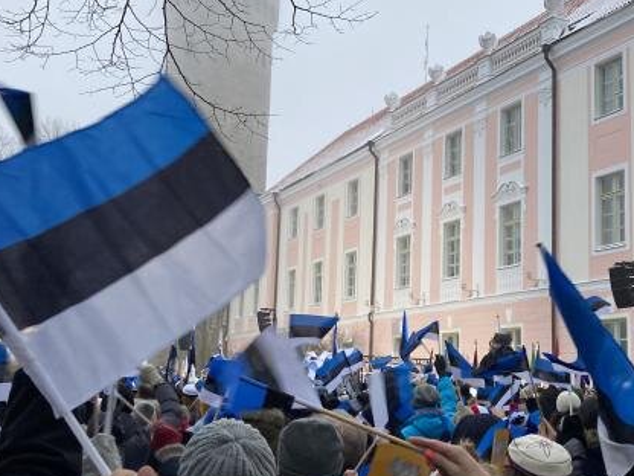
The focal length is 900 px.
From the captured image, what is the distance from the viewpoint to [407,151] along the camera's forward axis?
105 ft

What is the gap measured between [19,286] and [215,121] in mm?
5180

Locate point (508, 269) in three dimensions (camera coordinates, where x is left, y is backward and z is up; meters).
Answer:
(-5.54, -25.92, -0.90)

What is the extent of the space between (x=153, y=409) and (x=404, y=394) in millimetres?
1878

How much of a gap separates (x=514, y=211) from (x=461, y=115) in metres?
4.41

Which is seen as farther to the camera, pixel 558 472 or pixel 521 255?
pixel 521 255

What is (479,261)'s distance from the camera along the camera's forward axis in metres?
27.2

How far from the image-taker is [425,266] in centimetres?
3033

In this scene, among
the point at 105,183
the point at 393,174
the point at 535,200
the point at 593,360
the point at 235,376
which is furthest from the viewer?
the point at 393,174

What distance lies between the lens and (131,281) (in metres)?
2.33

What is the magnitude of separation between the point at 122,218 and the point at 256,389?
2.48 metres

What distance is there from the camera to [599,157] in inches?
887

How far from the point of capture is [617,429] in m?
3.04

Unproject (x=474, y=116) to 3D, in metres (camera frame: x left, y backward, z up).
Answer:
(-4.93, -28.07, 3.79)

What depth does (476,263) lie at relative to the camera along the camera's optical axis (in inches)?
1076

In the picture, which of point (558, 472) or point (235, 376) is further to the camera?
point (235, 376)

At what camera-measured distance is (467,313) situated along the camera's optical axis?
90.4ft

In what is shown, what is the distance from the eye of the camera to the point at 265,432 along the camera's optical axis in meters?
4.45

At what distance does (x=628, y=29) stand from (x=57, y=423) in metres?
22.2

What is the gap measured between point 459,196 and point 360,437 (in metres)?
24.6

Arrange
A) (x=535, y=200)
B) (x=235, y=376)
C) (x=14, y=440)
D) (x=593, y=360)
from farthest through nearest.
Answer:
(x=535, y=200) → (x=235, y=376) → (x=593, y=360) → (x=14, y=440)

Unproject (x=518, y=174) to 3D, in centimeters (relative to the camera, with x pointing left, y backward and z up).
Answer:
(-580, -2574, 182)
